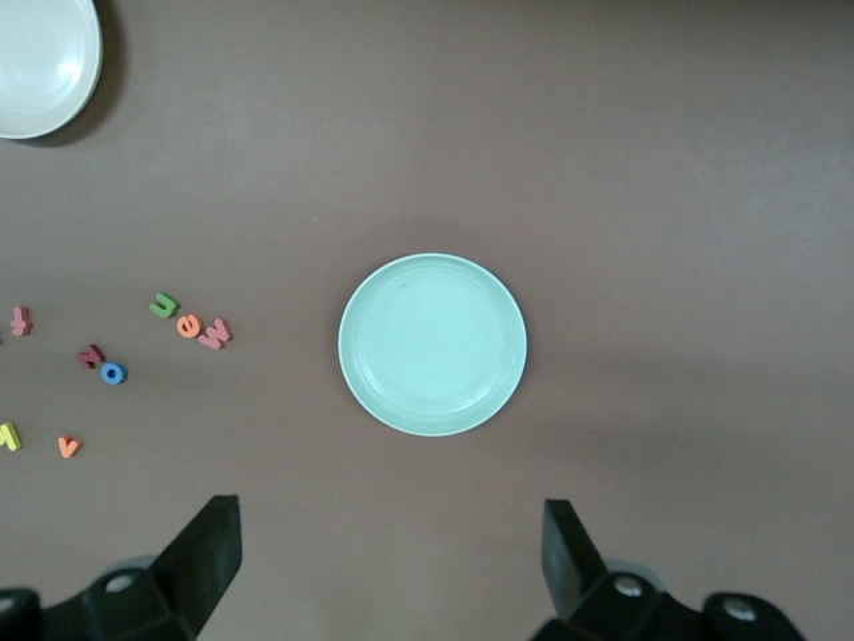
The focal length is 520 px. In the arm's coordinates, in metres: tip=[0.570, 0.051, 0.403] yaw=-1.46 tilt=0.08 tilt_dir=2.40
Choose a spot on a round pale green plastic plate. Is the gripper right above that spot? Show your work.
Round pale green plastic plate: at (431, 337)
Where the gripper would land: (438, 316)
Error right in the image ~ -0.007 m
Error up in the image ~ -0.022 m
Image right, in the arm's axes = (cos(yaw), sin(yaw)) = (cos(-1.46), sin(-1.46)) = (0.111, -0.994)
Image up, in the arm's axes = (-sin(yaw), cos(yaw)) = (0.994, 0.111)
Move = error right * image right + error up * image up = -0.007 * (0.111, -0.994) + (-0.022) * (0.994, 0.111) = (-0.023, 0.005) m
New position = tip + move = (0.570, 0.051) + (-0.023, 0.005) = (0.547, 0.056) m
Length of the move = sqrt((-0.023)**2 + 0.005**2) = 0.024 m
Lined up (within 0.02 m)? 0.024 >= 0.02, so no
